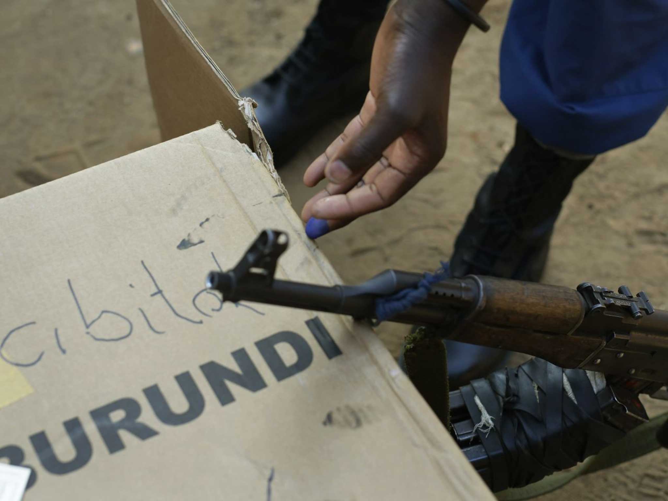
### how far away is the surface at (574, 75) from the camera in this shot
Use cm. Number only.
85.5

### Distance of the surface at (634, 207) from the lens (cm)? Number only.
126.8

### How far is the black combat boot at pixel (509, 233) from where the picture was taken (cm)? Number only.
103.3

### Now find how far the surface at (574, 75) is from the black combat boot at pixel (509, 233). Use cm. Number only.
22.4

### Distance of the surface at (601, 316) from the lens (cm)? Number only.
65.4

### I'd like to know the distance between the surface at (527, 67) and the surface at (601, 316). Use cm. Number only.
32.2

